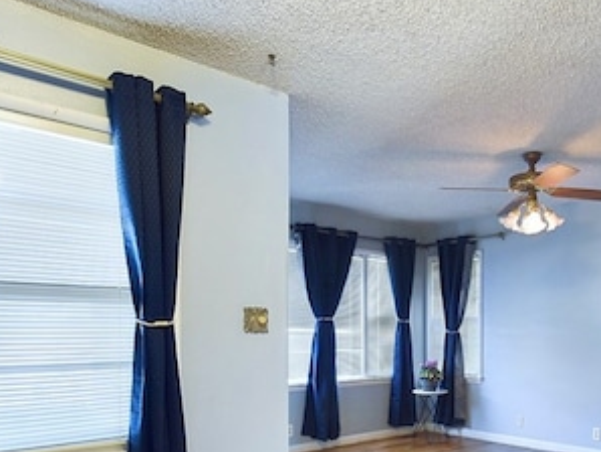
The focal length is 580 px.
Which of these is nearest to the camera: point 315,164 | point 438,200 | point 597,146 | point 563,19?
point 563,19

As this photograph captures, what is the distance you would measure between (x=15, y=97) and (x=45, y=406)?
1.26 metres

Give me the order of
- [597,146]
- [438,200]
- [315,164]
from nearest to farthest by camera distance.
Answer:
[597,146], [315,164], [438,200]

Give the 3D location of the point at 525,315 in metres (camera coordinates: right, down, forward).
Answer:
(2.40, 0.95, 5.77)

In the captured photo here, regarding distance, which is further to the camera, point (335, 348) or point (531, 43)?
point (335, 348)

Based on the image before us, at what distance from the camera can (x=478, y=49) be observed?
2.69 metres

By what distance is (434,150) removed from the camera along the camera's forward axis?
4.16 metres

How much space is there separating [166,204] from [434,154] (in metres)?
2.15

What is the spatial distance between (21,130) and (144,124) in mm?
463

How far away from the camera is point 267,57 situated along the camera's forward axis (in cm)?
302

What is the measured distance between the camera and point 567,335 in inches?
209

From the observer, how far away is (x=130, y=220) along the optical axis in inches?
110

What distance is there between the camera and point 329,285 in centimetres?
607

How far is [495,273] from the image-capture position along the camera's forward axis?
243 inches

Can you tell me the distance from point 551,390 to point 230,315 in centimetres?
388

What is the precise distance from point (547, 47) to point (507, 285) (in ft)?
12.8

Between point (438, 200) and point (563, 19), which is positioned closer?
point (563, 19)

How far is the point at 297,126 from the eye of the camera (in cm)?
393

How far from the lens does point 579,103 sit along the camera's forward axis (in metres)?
3.14

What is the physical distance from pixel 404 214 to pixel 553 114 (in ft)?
10.8

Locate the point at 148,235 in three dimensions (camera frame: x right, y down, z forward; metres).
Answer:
(-0.64, 0.06, 2.81)

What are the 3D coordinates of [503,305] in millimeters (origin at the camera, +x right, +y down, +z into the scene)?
(2245, 874, 6029)

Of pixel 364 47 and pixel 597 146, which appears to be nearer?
pixel 364 47
